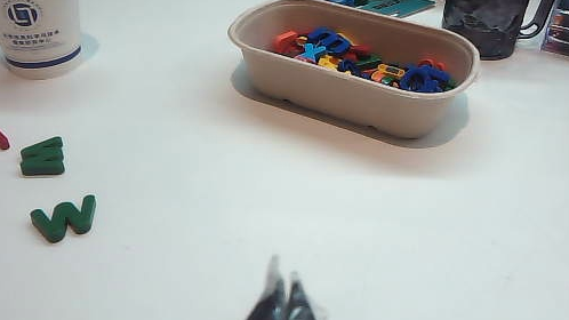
Relative to the jaws, the side-to-side position of the beige tray near x=349, y=96 is 1.5 cm to the right.
The gripper's remaining advance to be level with the beige tray near x=349, y=96 is 24.1 cm.
